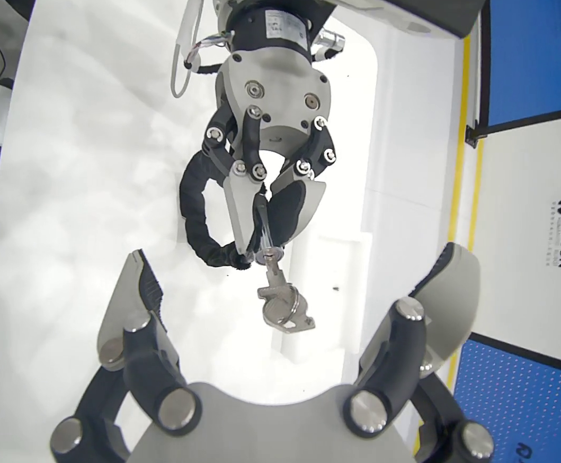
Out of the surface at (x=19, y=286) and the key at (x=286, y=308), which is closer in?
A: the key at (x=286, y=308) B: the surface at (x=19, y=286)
A
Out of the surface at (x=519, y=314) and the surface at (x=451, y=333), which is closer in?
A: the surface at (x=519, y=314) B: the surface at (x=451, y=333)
B
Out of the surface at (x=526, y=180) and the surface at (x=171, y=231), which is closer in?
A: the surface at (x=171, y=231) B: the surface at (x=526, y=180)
A
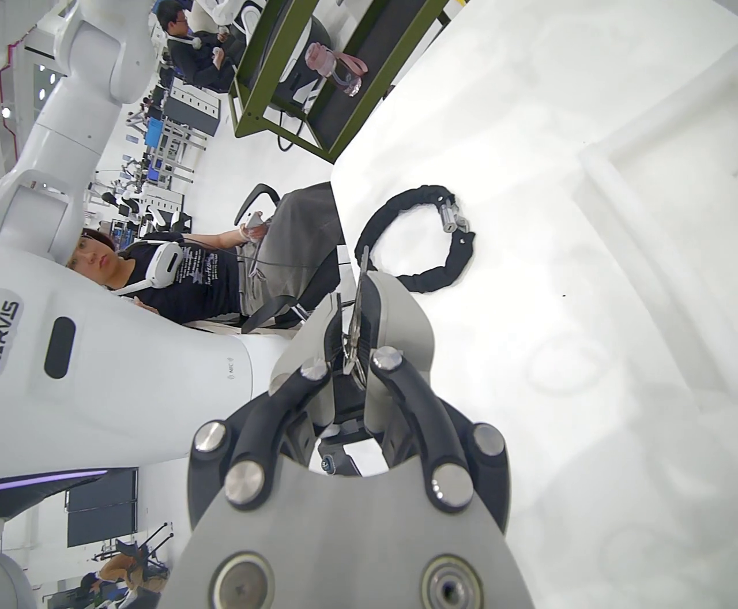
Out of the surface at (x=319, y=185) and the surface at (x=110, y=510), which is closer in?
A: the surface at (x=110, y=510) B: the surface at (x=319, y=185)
B
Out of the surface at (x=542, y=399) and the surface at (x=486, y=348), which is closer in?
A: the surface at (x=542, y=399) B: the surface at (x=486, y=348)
A
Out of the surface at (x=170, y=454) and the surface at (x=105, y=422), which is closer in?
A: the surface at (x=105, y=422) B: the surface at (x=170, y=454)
A
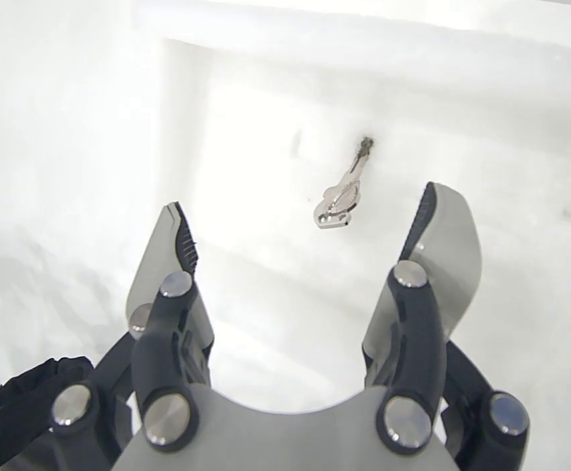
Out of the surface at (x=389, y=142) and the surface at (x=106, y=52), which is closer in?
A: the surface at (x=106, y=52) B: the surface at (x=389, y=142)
B
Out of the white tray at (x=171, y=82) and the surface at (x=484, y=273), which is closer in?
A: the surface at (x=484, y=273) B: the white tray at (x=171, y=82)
A
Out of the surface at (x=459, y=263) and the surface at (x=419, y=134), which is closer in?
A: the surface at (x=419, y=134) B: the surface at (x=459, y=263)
B
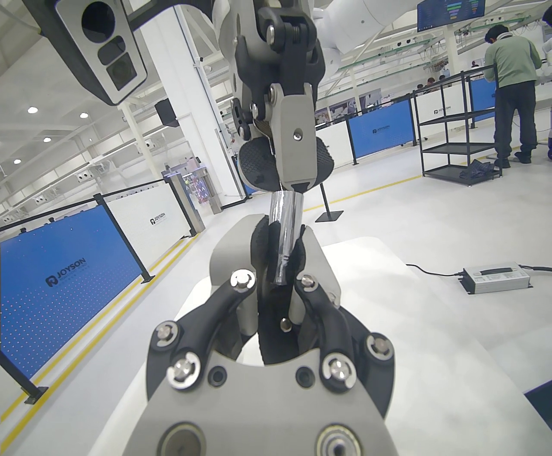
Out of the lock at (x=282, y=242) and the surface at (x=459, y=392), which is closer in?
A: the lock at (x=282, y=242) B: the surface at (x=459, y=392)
A
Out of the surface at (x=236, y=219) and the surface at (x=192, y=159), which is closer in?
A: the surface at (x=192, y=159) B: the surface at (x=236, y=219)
B
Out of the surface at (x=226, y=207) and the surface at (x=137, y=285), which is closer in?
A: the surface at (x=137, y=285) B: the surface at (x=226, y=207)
A
